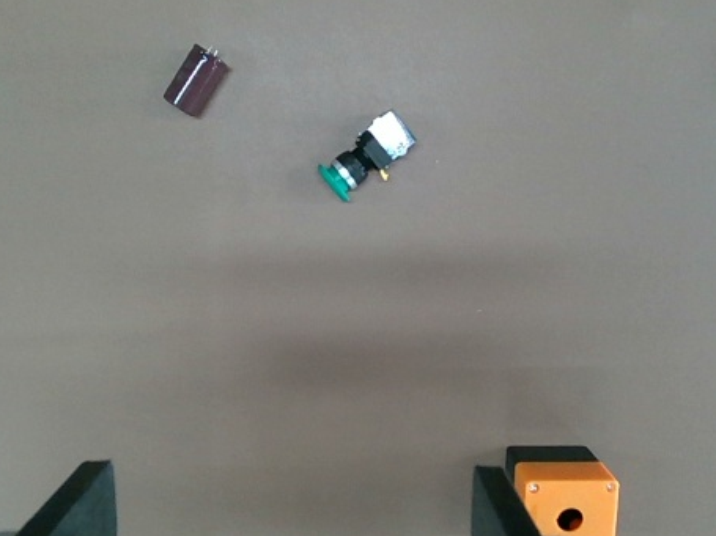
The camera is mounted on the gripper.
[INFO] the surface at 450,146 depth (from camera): 20.2in
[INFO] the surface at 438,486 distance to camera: 22.4in
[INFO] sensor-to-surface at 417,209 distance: 20.6in
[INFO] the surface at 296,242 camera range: 20.7in
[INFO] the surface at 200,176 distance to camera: 20.2in
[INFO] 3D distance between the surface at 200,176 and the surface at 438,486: 13.9in
